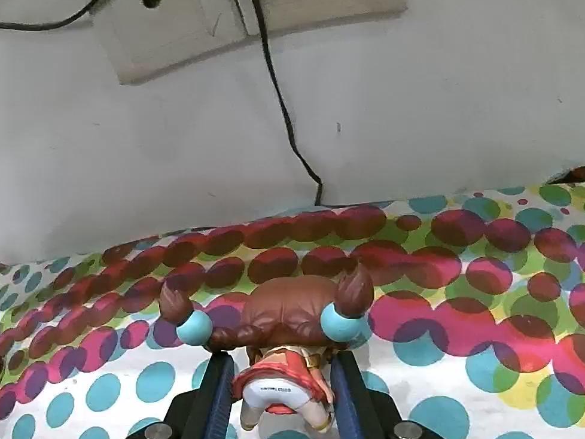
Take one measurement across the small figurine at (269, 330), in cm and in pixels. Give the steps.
True size ≈ 4.0 cm
Edges: (265, 281), (277, 413)
Size in pixels = sqrt((277 - 265)^2 + (413 - 281)^2) = 133 px
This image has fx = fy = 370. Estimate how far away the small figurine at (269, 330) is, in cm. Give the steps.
Distance = focal length * true size / size in pixels = 370 * 4.0 / 133 = 11.1 cm
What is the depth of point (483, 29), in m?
0.143
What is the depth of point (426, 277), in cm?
17.3
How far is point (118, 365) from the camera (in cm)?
18.8
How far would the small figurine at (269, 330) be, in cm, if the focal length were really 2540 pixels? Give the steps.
Distance = focal length * true size / size in pixels = 2540 * 4.0 / 133 = 76.4 cm
